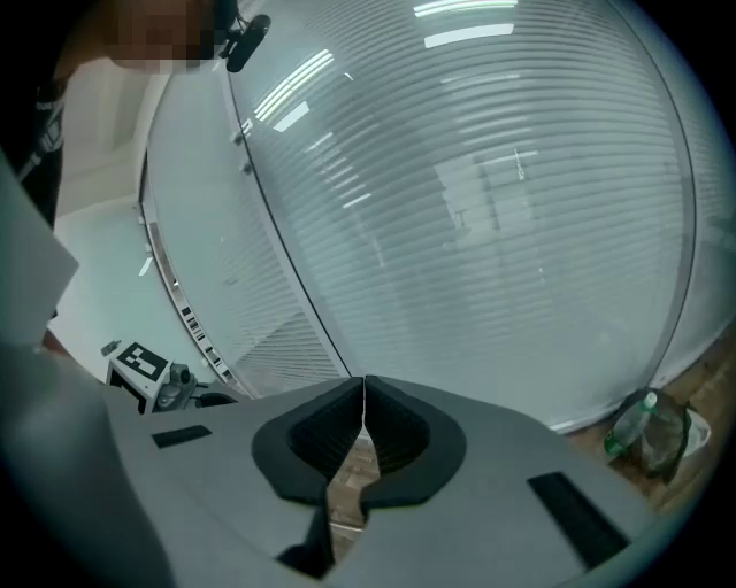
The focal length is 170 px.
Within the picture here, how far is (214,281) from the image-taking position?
60.5 cm

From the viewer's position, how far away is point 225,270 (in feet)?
1.763

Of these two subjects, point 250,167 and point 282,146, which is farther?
point 250,167

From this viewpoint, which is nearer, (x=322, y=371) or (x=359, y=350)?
(x=359, y=350)

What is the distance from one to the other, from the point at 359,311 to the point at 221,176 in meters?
0.590

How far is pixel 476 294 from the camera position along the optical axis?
0.997 feet

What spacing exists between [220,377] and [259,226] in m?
2.291

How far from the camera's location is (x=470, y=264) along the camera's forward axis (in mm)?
286

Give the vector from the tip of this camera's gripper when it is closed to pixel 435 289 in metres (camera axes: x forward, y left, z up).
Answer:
(0.223, -0.140, 0.056)

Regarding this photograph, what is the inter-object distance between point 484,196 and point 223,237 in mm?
718

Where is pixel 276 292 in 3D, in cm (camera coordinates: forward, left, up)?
(47.8, 26.9, -0.2)

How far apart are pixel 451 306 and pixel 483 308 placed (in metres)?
0.066

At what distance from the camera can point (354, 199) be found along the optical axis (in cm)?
30.6

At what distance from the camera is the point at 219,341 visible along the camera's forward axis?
2.906 ft

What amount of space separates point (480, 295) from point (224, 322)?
1.032 meters

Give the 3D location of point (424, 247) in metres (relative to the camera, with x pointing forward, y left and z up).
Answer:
(0.303, -0.104, 0.080)

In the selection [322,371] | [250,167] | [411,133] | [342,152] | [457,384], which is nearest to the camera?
[411,133]

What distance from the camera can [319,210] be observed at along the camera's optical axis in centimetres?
33.9

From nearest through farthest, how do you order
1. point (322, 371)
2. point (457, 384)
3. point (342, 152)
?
point (342, 152) < point (457, 384) < point (322, 371)

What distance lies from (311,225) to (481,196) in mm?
334

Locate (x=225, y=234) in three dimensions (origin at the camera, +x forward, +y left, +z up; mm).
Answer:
(463, 467, 187)

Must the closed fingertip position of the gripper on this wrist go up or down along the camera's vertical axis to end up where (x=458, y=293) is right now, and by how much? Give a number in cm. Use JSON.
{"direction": "up", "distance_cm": 4.9}

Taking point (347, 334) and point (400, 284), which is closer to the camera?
point (400, 284)

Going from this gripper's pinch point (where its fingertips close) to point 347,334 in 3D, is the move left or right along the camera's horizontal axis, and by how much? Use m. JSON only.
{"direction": "left", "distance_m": 0.048}

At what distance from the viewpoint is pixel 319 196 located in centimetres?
32.5

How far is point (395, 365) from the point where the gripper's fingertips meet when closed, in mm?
396

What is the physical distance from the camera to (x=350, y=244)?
1.143 feet
